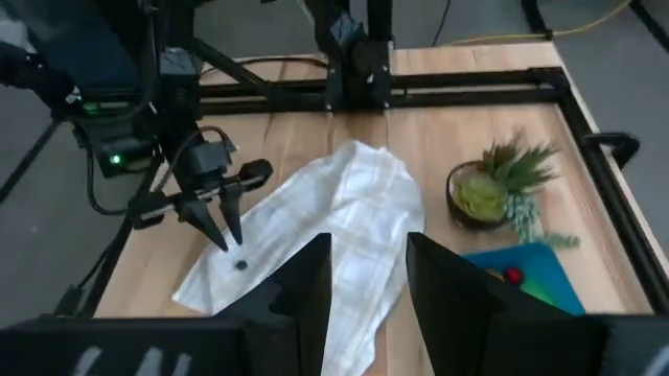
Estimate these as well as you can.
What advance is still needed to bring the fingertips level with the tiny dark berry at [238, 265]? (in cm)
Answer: 31.7
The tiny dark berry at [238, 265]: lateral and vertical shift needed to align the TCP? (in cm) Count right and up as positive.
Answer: (-15.7, -21.6)
